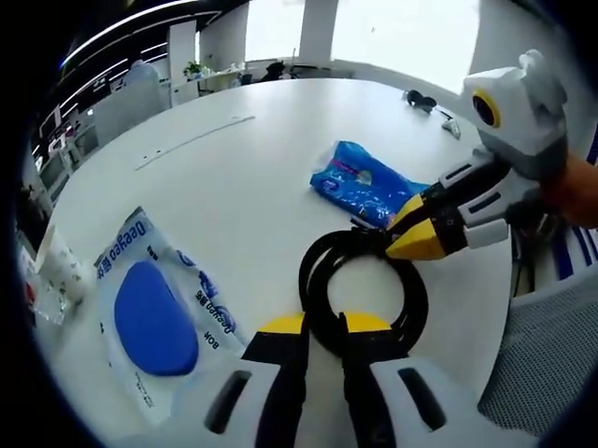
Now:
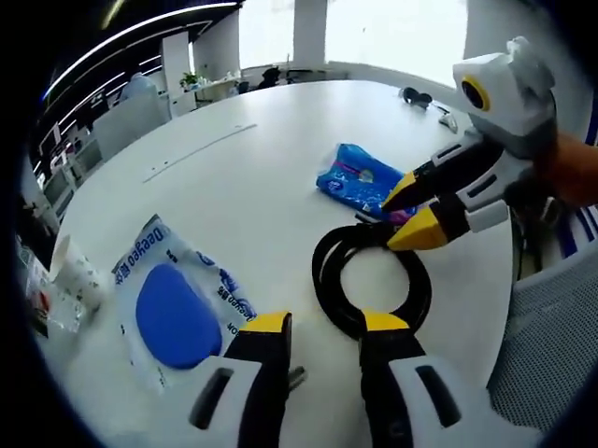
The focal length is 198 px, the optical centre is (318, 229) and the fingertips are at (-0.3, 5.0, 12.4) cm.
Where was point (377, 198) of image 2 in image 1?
[374, 202]
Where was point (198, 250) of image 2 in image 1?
[179, 249]
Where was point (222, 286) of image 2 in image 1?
[201, 290]
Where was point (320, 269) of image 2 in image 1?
[308, 277]
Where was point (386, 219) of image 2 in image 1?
[383, 226]
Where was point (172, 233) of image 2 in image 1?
[154, 228]
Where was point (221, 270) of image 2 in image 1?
[201, 272]
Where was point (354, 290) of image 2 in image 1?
[341, 301]
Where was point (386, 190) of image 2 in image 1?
[385, 195]
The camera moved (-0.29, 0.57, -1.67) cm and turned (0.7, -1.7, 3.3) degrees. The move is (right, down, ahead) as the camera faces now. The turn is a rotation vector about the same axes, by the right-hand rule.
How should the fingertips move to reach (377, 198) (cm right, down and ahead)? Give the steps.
Match in image 1: (374, 202)
Lens distortion: small
Corrected for the turn = (374, 202) rotated by (-0.7, 1.7, -3.3) degrees = (379, 201)
Shift in y = 201 - 198 = 3 px, too small to triangulate
Depth by eye ≈ 21.6 cm
Right of the camera ≈ 6.7 cm
Down from the camera ≈ -3.6 cm
From the fingertips = (right, down, depth) - fingertips = (6.7, -3.6, 21.6) - (-0.3, 5.0, 12.4) = (7.0, -8.6, 9.2) cm
Between the fingers? no
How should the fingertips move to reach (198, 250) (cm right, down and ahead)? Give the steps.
Match in image 1: (179, 249)
Lens distortion: too large to triangulate
Depth by eye ≈ 17.9 cm
Right of the camera ≈ -12.5 cm
Down from the camera ≈ 2.2 cm
From the fingertips = (right, down, depth) - fingertips = (-12.5, 2.2, 17.9) - (-0.3, 5.0, 12.4) = (-12.2, -2.8, 5.5) cm
Between the fingers? no
